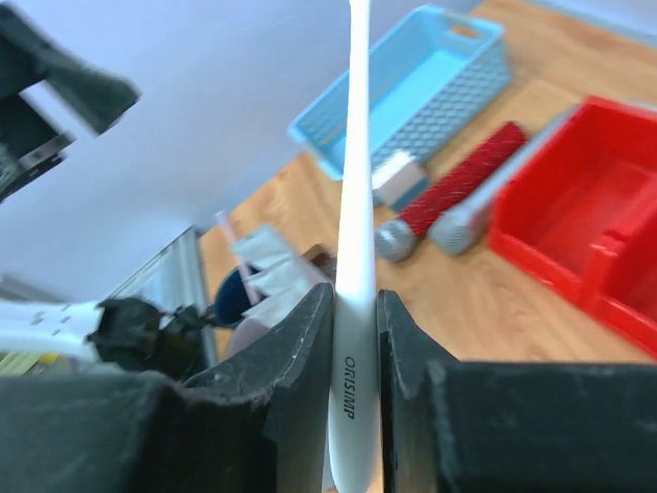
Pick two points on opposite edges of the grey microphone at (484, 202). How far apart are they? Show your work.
Actual span ≈ 18.3 cm
Opposite edges: (439, 247), (565, 122)
Span in pixels = sqrt((565 - 439)^2 + (247 - 122)^2) = 177 px
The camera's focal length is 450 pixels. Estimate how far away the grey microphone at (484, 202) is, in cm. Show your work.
Depth = focal length * actual span / span in pixels = 450 * 18.3 / 177 = 46.5 cm
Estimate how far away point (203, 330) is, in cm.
68.9
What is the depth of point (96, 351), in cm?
55.2
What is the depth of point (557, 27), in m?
0.65
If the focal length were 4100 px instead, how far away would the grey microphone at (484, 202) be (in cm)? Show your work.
Depth = focal length * actual span / span in pixels = 4100 * 18.3 / 177 = 423.9 cm
